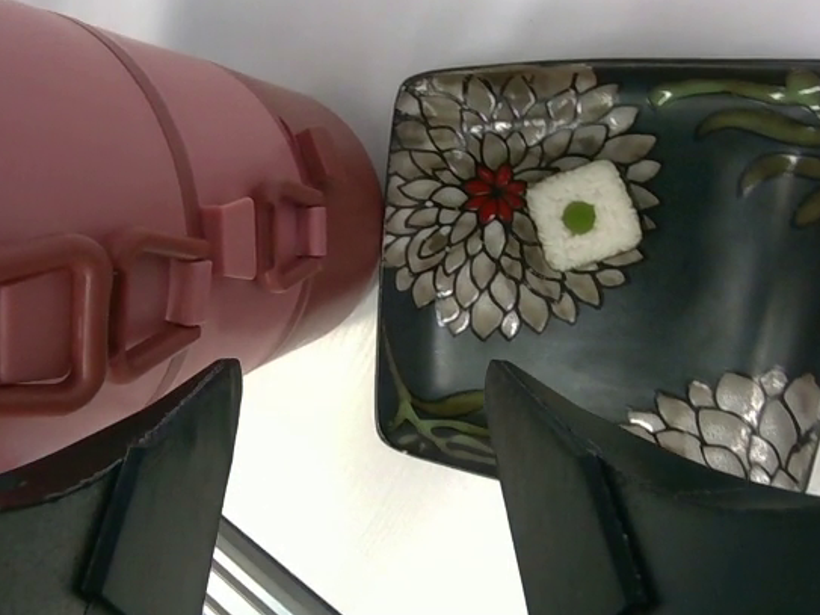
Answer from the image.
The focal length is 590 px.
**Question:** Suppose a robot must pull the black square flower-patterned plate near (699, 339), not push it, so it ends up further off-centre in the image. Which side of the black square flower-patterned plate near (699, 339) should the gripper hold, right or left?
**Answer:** right

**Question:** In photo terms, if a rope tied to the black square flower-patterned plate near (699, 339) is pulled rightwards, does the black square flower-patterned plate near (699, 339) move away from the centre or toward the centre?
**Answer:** away from the centre

